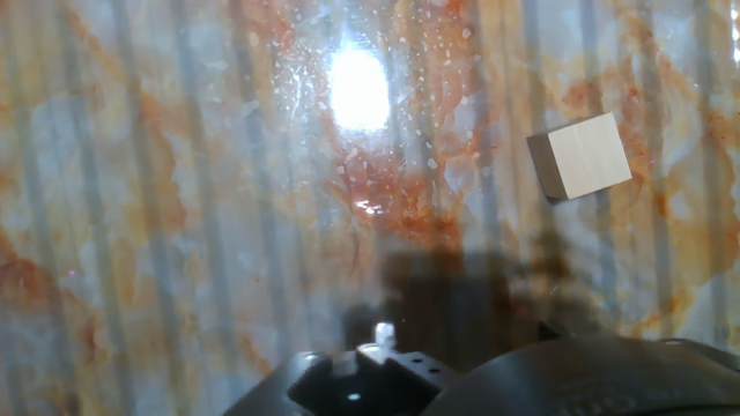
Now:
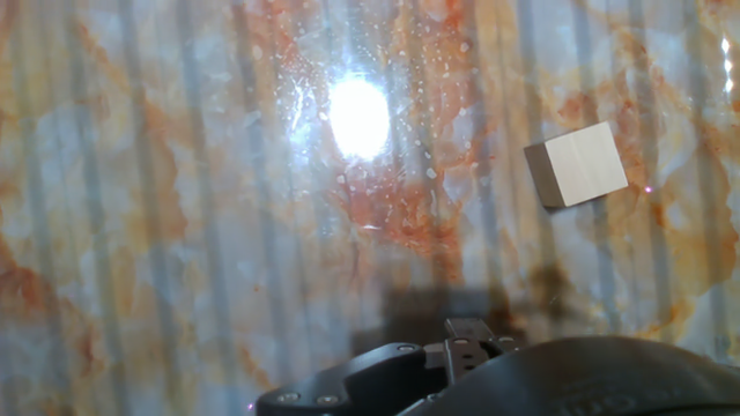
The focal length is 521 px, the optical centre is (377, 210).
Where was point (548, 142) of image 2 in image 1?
[551, 134]
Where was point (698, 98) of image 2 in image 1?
[705, 85]
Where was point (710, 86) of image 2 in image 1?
[718, 72]
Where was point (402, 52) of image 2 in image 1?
[403, 39]
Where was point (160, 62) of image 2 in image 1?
[155, 50]
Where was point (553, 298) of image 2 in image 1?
[553, 288]
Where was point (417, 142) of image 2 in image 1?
[418, 132]
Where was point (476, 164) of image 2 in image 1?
[478, 154]
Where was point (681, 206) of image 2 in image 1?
[685, 196]
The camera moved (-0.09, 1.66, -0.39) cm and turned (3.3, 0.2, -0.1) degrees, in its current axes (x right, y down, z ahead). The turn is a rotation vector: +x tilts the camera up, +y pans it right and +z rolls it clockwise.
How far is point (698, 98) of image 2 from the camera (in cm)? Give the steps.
Same point in image 1: (705, 85)
Lens distortion: small
Without the rotation = (705, 85) rotated by (-3.3, -0.2, 0.1) degrees = (699, 117)
Shift in y = 117 - 98 = 19 px
Pixels from centre = 117 - 210 = -93 px
Depth = (focal length · move down - pixels from centre · move ahead) / shift = (521 · 1.66 - (-93) · (-0.39)) / 19 = (864.86 - 36.27) / 19 = 828.59 / 19 = 43.6 cm
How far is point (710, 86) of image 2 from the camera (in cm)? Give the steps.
Same point in image 1: (718, 72)
Lens distortion: small
Without the rotation = (718, 72) rotated by (-3.3, -0.2, 0.1) degrees = (711, 105)
Shift in y = 105 - 86 = 19 px
Pixels from centre = 105 - 210 = -105 px
Depth = (focal length · move down - pixels from centre · move ahead) / shift = (521 · 1.66 - (-105) · (-0.39)) / 19 = (864.86 - 40.95) / 19 = 823.91 / 19 = 43.4 cm
